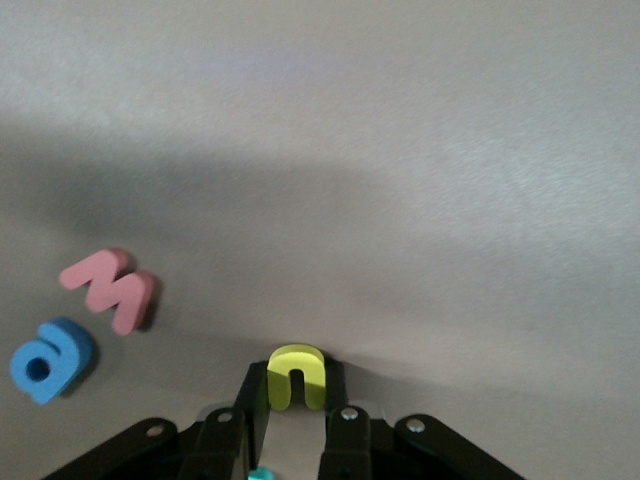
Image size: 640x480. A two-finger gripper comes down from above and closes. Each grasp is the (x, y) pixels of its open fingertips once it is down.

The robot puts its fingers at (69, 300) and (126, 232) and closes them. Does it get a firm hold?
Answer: Yes

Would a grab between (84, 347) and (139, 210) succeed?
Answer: No

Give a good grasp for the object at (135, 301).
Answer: [[37, 268], [187, 294]]

